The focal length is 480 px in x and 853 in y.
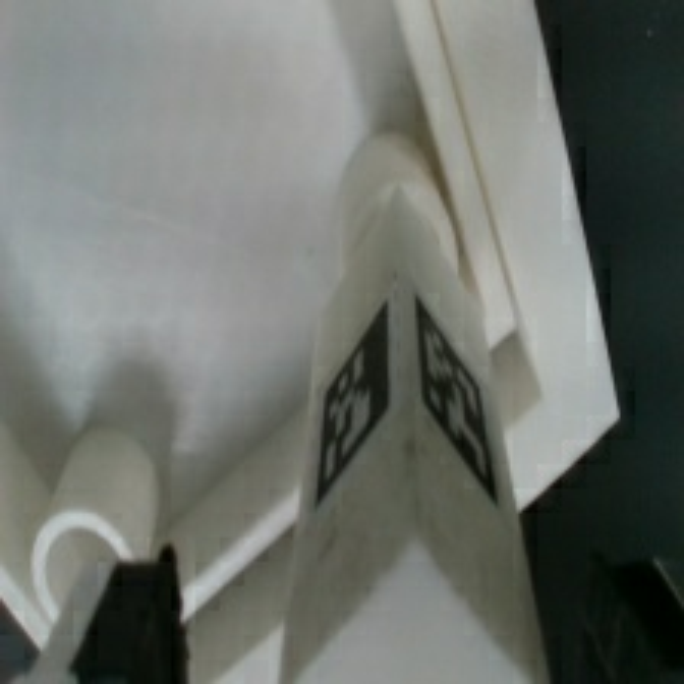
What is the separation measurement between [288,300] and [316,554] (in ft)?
0.270

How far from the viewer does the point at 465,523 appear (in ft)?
0.270

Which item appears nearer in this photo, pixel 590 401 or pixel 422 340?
pixel 422 340

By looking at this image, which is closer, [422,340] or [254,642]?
[422,340]

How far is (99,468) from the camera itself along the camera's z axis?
0.162 meters

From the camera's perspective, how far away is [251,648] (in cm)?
17.2

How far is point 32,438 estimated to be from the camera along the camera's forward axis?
0.170m

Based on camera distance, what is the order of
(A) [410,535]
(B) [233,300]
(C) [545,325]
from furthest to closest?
1. (B) [233,300]
2. (C) [545,325]
3. (A) [410,535]

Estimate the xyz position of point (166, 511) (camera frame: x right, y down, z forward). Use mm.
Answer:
(-69, 38, 185)

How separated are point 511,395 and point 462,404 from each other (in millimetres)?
61

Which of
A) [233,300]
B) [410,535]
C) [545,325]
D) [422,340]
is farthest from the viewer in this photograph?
[233,300]

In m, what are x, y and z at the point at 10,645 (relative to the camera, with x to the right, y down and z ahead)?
(-0.140, 0.073, 0.201)

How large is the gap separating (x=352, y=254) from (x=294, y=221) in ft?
0.089

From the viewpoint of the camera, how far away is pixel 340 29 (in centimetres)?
14.2

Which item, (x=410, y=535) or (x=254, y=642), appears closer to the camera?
(x=410, y=535)

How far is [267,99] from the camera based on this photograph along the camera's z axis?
0.476 feet

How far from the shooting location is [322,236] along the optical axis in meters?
0.159

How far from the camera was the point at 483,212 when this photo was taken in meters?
0.137

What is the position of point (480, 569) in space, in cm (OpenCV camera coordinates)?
(2.2, 2.2, 8.0)

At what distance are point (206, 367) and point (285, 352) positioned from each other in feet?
0.091

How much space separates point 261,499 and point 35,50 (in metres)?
0.103

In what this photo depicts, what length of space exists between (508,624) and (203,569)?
12.2cm

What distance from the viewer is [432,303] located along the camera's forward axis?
0.111 metres
